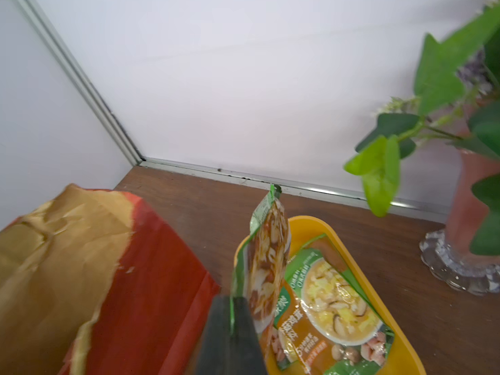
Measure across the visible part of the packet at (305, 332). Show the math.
True size ≈ 13.3 cm
Edges: (274, 354), (363, 292)
Apparent size = √((363 - 274)² + (354 - 292)²) = 108 px
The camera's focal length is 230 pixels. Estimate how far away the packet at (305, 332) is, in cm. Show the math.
Depth = focal length · true size / apparent size = 230 · 13.3 / 108 = 28.3 cm
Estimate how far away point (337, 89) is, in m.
0.340
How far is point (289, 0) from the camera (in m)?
0.293
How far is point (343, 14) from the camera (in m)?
0.278
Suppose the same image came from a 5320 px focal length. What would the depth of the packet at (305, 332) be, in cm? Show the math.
Depth = focal length · true size / apparent size = 5320 · 13.3 / 108 = 655.1 cm
